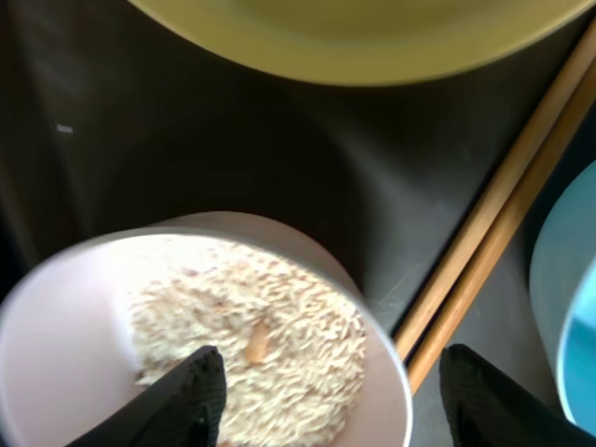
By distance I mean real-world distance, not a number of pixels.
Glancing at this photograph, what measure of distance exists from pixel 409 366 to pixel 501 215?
0.225 feet

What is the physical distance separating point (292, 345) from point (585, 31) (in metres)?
0.135

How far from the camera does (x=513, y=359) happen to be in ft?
0.508

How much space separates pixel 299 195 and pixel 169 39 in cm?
6.3

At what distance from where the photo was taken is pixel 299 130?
0.132 metres

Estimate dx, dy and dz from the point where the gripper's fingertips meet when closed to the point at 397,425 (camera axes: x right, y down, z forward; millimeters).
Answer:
(22, 24, 18)

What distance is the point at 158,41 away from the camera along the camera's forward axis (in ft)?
0.415

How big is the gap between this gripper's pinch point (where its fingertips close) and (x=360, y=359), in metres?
0.047

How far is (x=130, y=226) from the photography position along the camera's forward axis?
15.0 centimetres

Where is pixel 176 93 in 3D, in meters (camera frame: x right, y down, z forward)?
(-0.038, -0.041, 0.132)

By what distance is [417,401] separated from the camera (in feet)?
0.545

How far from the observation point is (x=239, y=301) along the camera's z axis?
0.460 feet

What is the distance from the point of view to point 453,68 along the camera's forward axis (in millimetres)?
102

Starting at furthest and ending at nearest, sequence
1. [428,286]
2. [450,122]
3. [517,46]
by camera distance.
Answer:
[428,286] → [450,122] → [517,46]

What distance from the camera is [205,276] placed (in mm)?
139

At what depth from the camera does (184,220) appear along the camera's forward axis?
0.137 metres

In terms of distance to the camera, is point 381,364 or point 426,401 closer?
point 381,364

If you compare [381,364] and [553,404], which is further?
[553,404]

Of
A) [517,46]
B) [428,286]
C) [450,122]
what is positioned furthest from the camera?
[428,286]

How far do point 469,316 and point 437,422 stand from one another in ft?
0.178

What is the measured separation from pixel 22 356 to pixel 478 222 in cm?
14.2

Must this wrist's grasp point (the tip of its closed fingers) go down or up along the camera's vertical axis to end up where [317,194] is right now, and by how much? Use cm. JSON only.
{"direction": "up", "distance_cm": 4.4}

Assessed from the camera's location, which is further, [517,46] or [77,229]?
[77,229]

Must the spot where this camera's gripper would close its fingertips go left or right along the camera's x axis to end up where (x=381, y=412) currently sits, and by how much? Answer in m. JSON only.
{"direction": "right", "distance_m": 0.020}

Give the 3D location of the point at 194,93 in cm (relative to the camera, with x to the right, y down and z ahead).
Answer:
(-3.3, -4.1, 13.1)

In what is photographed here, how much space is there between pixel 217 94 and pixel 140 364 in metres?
0.100

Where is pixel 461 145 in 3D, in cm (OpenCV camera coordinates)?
(5.3, -2.5, 12.8)
